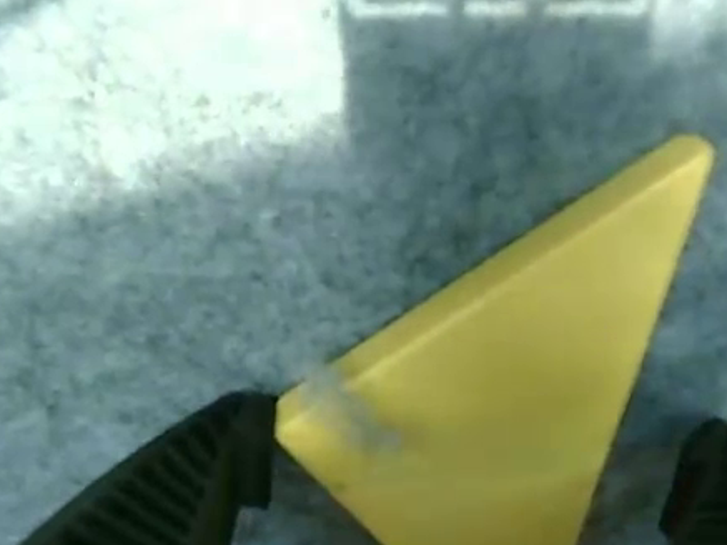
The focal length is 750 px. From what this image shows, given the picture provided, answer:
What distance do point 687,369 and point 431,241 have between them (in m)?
0.045

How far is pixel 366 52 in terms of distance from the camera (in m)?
0.096

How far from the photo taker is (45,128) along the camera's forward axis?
0.098 meters

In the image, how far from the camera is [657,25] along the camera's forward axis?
0.096m

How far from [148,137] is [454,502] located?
0.069 m

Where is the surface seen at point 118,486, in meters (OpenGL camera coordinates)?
(-0.031, -0.027, -0.094)

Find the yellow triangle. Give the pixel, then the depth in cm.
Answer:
[514, 396], 10.7 cm

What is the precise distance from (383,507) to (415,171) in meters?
0.050

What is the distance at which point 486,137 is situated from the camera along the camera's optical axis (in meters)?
0.101

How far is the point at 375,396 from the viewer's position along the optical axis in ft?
0.345

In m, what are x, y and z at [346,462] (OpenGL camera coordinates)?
(-0.002, -0.028, -0.110)

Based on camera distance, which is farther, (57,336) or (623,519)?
(623,519)

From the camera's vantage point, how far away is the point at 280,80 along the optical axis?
0.317ft

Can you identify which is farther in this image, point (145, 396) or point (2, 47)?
point (145, 396)

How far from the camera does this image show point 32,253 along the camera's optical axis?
4.17 inches

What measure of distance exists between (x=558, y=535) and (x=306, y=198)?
0.215ft

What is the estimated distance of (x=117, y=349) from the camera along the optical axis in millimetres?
113
